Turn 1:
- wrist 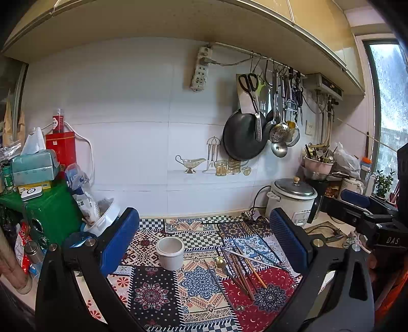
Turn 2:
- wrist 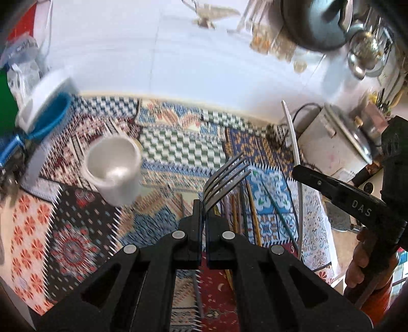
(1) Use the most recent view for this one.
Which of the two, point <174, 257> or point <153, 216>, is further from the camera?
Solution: point <153, 216>
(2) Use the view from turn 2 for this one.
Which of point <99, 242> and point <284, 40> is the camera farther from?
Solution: point <284, 40>
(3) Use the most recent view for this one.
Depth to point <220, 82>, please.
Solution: about 37.2 cm
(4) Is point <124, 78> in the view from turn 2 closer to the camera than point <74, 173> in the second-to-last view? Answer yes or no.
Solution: yes
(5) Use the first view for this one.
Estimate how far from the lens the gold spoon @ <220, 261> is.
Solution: about 48.3 cm
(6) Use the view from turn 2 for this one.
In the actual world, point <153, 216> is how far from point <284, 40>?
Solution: about 49.4 cm
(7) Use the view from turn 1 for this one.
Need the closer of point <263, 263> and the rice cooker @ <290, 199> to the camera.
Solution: point <263, 263>
